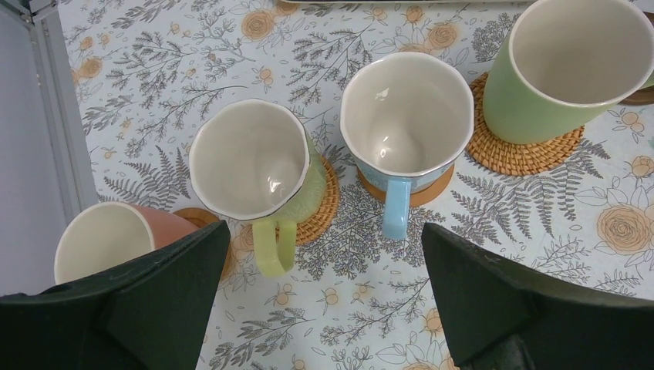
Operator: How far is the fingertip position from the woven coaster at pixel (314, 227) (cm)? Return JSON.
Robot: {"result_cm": 16.9}
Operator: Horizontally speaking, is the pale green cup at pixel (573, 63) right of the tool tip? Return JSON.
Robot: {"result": true}
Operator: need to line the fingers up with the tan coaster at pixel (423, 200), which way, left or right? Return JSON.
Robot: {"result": "right"}
